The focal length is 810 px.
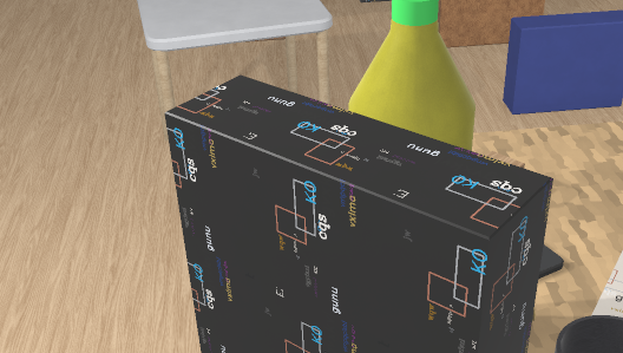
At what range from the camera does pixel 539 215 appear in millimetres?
354

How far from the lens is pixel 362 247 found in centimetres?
36.6

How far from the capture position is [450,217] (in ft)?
1.078

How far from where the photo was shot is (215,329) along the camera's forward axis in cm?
48.4

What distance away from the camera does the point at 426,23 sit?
0.522m

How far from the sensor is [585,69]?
2400 mm

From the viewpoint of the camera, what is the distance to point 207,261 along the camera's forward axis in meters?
0.456

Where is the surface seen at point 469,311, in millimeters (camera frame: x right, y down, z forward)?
(67, 57, 340)

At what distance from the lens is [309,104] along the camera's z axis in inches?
16.58
